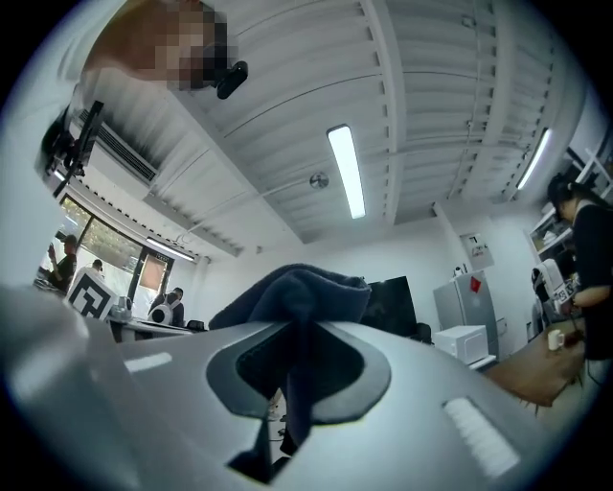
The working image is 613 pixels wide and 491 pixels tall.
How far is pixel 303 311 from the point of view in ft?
0.33

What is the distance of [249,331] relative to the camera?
7.2 centimetres

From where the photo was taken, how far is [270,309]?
0.10 m

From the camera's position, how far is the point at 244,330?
0.07 metres

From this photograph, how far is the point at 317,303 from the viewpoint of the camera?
0.10 m

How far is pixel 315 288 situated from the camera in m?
0.10

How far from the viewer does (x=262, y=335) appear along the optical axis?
0.07m

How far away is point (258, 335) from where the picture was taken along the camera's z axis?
0.231 feet
